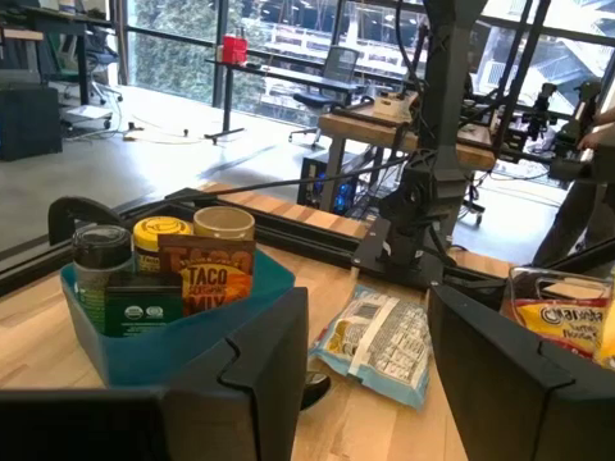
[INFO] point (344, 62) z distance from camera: 173 inches
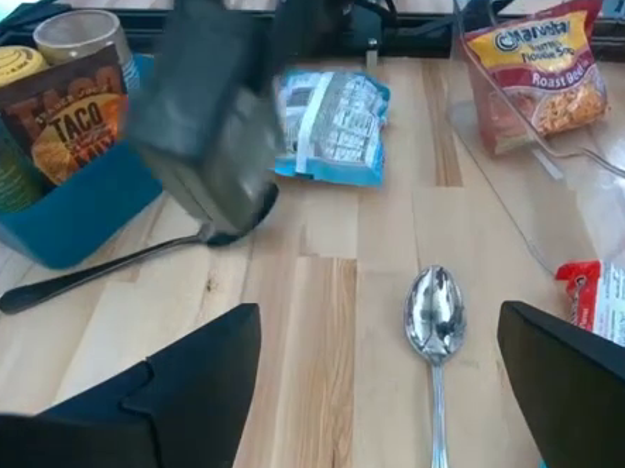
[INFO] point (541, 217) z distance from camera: 14 inches
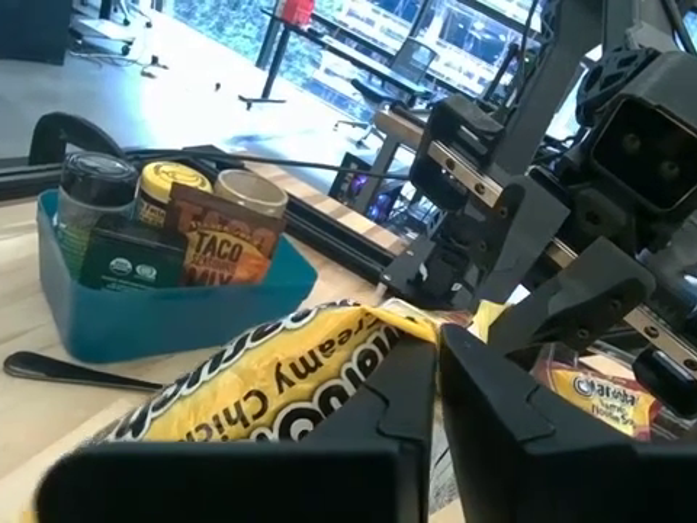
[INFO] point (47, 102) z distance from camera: 111 inches
